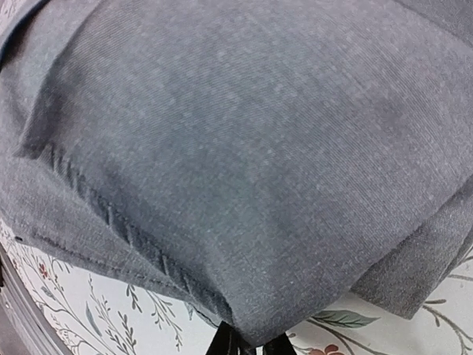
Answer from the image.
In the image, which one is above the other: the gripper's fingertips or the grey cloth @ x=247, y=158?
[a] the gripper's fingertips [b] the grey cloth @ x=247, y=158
b
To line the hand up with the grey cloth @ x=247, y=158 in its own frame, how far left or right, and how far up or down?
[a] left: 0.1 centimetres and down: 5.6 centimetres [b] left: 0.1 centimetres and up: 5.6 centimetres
b
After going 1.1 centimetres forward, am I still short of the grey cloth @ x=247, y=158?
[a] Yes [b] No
a
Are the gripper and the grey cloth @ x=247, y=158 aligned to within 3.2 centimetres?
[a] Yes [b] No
b
